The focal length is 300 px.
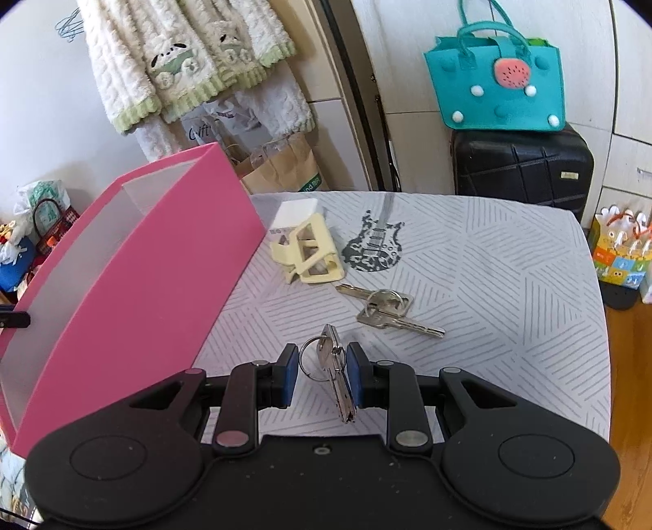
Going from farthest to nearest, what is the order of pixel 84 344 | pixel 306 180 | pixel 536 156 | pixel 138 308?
pixel 306 180, pixel 536 156, pixel 138 308, pixel 84 344

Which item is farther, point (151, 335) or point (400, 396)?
point (151, 335)

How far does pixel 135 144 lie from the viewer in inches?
42.29

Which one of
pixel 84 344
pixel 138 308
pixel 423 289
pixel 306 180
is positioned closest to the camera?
pixel 84 344

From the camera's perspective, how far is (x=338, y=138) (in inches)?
41.47

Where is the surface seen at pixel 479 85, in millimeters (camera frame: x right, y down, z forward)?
(329, -415, 466)

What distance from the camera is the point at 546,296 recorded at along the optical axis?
17.3cm

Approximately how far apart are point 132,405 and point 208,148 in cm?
23.8

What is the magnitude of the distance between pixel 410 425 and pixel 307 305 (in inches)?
7.08

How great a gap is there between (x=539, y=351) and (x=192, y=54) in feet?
2.896

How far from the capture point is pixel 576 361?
0.455ft

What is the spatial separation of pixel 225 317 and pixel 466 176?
2.017ft

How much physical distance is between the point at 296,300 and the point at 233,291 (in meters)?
0.068

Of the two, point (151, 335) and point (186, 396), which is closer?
point (186, 396)

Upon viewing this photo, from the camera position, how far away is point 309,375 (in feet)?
0.647

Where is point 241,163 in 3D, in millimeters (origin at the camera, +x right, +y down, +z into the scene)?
(-294, -451, 1040)

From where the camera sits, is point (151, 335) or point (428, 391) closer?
point (428, 391)

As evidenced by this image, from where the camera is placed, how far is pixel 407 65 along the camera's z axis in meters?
0.632

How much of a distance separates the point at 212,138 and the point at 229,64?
0.600m

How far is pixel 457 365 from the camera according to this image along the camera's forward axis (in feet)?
0.554

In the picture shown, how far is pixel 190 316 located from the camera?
229 mm

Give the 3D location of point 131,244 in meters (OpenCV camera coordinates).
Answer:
(-0.126, -0.027, 0.173)

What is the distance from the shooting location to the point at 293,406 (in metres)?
0.186
